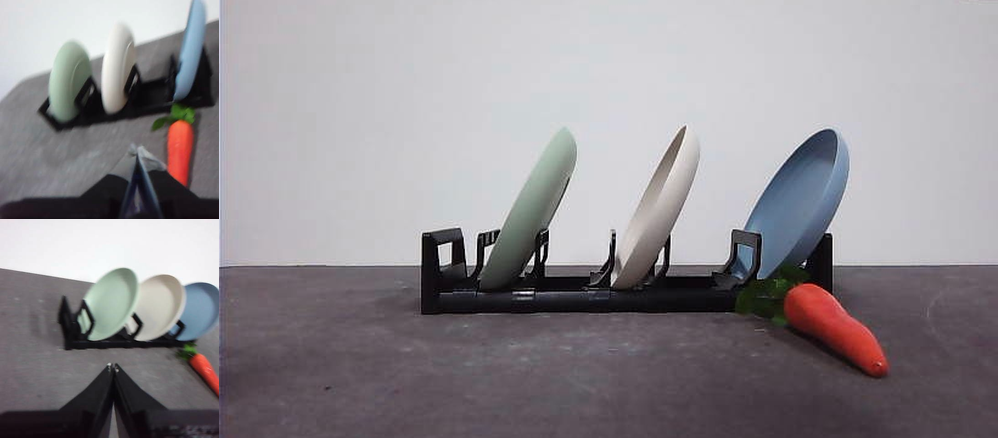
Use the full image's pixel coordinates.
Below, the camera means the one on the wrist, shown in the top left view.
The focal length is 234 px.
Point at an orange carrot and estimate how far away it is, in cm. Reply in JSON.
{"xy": [180, 149], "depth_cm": 36.4}
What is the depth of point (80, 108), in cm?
55.3
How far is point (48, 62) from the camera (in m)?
0.99
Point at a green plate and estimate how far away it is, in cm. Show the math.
Position in the image: (70, 80)
Opposite edges: (55, 118), (81, 45)
Apparent size = sqrt((81 - 55)^2 + (118 - 45)^2) = 77 px
Physical size ≈ 17.6 cm
Depth = focal length * physical size / apparent size = 234 * 17.6 / 77 = 53.5 cm
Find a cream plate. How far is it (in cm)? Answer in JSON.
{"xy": [118, 66], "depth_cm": 42.7}
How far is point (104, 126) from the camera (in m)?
0.54
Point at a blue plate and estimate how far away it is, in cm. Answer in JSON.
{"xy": [190, 45], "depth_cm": 37.0}
